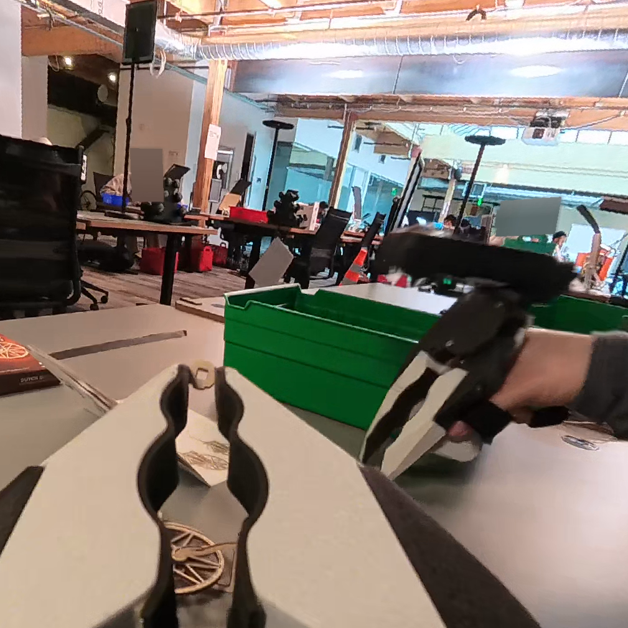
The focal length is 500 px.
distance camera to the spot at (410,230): 371 mm
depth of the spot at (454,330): 408 mm
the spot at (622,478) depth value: 543 mm
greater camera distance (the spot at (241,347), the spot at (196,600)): the spot at (241,347)
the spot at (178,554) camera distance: 243 mm
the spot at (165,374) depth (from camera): 119 mm
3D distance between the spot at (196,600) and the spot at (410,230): 269 mm
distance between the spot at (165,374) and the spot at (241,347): 438 mm
